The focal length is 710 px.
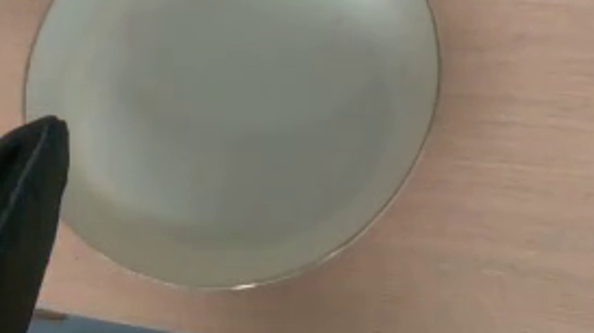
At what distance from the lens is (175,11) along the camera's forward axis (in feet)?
0.87

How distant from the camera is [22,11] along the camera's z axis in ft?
0.90

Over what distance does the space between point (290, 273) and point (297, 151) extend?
1.73 inches

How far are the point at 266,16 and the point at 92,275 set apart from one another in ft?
0.36

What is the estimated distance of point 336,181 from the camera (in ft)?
0.78

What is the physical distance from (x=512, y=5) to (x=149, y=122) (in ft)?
0.44

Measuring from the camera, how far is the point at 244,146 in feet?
0.81

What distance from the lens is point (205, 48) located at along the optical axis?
25.9 cm

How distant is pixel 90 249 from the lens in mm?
239

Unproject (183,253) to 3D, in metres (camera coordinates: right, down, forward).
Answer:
(-0.037, 0.029, 0.235)

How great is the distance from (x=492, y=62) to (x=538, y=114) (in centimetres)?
2.4

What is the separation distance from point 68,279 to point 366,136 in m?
0.11

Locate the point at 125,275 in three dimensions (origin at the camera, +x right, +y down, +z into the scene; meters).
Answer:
(-0.057, 0.036, 0.239)

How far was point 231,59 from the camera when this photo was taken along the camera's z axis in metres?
0.26

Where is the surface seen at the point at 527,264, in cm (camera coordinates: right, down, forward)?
(7.2, 3.0, 22.2)

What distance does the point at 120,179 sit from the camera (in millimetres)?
248

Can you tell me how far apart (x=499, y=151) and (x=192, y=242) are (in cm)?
10.5

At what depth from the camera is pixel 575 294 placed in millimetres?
217
